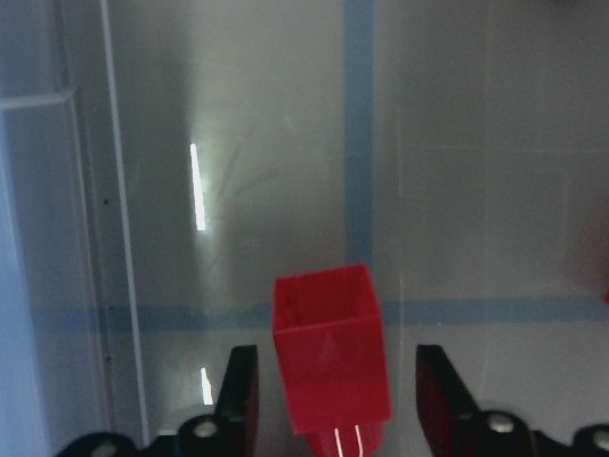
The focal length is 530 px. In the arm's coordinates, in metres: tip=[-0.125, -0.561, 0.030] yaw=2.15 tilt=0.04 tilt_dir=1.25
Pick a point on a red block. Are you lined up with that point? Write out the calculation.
Red block: pixel (327, 361)
Where the gripper would land: (336, 375)
Offset right in the image ≈ -0.003 m
Offset up in the image ≈ 0.008 m
Image right, in the arm's axes = (cos(yaw), sin(yaw)) = (cos(2.15), sin(2.15)) = (-0.547, 0.837)
Image up, in the arm's axes = (-sin(yaw), cos(yaw)) = (-0.837, -0.547)
Move = offset right * image right + offset up * image up = -0.003 * (-0.547, 0.837) + 0.008 * (-0.837, -0.547) = (-0.005, -0.007) m
Goal = tip + move = (-0.125, -0.561) + (-0.005, -0.007) = (-0.130, -0.568) m
Distance to move = sqrt((-0.005)^2 + (-0.007)^2) = 0.009 m
Lined up (within 0.02 m)? 0.009 < 0.02, so yes
